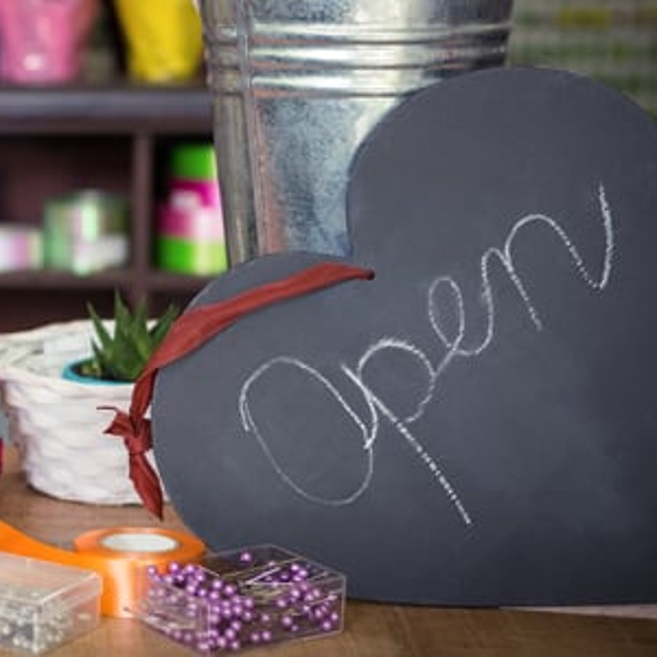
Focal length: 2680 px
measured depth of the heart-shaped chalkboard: 1.28 metres
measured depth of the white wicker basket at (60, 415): 1.39 metres
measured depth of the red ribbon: 1.26 metres
